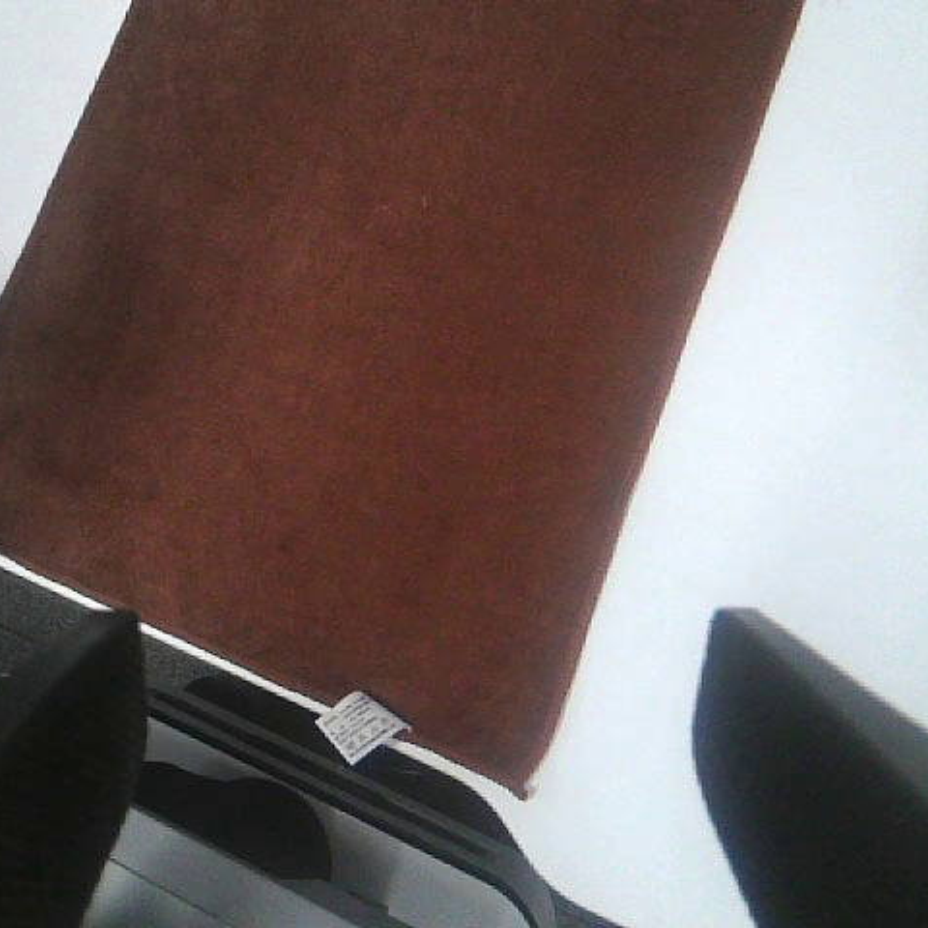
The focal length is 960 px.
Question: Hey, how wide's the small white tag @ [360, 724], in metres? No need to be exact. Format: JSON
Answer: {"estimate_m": 0.03}

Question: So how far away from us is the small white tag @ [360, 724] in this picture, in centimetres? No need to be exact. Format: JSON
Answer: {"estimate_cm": 42}

